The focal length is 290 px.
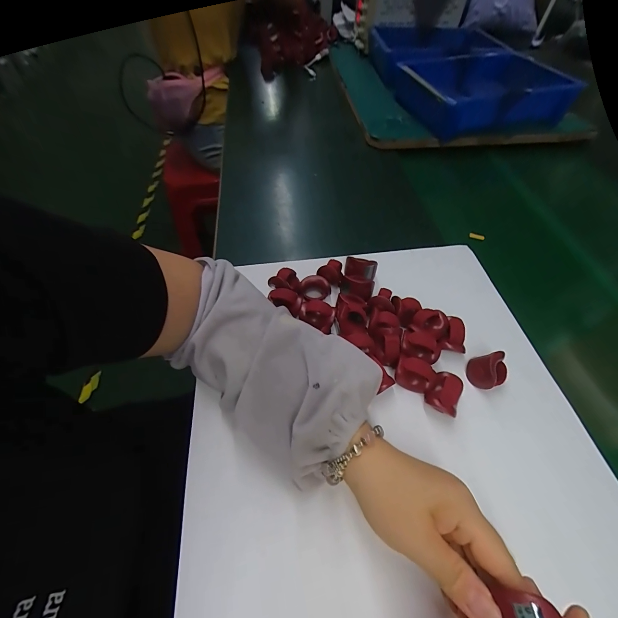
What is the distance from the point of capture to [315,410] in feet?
0.71

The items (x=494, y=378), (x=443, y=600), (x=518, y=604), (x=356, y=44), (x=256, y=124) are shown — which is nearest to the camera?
(x=518, y=604)

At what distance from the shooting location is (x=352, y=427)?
0.22m

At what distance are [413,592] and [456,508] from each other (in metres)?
0.09

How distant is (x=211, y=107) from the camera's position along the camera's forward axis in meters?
0.82

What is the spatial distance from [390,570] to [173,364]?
0.25 meters

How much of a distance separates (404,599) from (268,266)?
0.35 m

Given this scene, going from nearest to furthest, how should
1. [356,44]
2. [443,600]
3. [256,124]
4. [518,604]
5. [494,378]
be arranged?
[518,604] < [443,600] < [494,378] < [256,124] < [356,44]

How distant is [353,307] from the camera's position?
1.011 ft

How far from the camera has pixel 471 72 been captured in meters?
0.66

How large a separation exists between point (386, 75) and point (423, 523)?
85.8cm

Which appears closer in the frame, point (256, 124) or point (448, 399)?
point (448, 399)

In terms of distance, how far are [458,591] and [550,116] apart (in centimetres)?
79.4

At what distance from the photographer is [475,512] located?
183mm

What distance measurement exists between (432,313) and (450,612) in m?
0.24

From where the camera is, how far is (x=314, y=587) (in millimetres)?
221

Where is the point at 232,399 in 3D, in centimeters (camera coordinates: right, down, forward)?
(-6.6, 7.8, 25.0)

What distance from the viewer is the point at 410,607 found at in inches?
8.19

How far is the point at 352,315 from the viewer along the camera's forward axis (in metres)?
0.31

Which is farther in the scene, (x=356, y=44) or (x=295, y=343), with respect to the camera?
(x=356, y=44)

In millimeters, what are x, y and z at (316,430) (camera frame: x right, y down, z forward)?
(6, 90, 214)

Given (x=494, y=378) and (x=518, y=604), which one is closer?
(x=518, y=604)

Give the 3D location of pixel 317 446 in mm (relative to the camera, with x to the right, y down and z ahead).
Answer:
(6, 102, 215)
